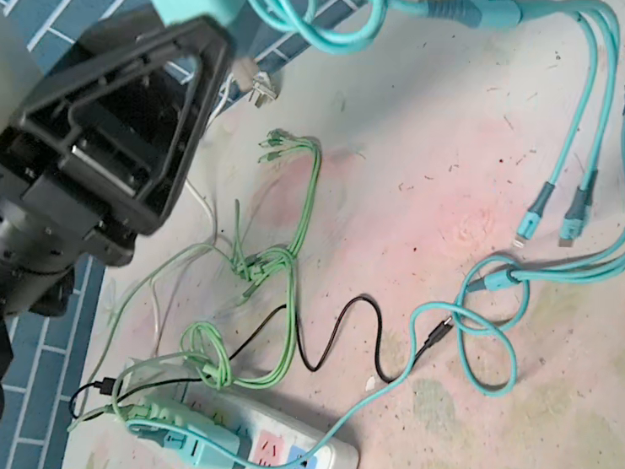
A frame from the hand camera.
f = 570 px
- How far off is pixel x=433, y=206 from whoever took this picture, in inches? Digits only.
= 18.0
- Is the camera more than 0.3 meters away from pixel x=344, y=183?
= yes
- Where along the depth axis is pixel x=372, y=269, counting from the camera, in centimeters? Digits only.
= 48.5
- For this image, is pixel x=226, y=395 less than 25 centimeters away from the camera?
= no
